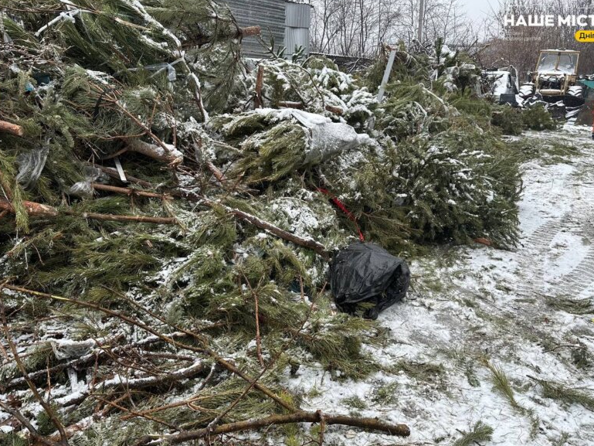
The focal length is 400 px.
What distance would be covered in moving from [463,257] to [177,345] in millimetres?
2862

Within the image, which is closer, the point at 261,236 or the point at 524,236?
the point at 261,236

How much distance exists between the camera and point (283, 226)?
10.4 feet

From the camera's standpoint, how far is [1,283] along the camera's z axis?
2086mm

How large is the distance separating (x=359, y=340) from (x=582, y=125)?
37.3ft

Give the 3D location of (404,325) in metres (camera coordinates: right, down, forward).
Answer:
(0.77, 0.73, 2.87)

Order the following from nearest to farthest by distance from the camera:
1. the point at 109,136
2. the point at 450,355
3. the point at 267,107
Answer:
the point at 450,355, the point at 109,136, the point at 267,107

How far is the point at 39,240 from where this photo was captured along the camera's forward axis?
2.47 m

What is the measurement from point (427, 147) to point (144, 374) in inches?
128

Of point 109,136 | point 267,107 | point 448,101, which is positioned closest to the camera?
point 109,136

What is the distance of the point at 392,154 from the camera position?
4.15 metres

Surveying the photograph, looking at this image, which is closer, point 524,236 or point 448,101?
point 524,236

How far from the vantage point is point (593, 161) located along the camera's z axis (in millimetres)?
7146

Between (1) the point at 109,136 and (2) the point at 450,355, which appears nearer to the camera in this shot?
(2) the point at 450,355

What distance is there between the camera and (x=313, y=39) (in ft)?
74.3

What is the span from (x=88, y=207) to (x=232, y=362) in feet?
5.02

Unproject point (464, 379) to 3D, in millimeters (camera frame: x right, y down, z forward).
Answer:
(979, 911, 2346)

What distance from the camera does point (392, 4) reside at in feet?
76.6

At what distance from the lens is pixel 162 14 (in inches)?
154

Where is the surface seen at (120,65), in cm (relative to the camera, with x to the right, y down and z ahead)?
(-158, -141, 357)

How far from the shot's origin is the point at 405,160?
159 inches

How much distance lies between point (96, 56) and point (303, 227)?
2401 mm

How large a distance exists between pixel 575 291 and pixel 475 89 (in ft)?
21.4
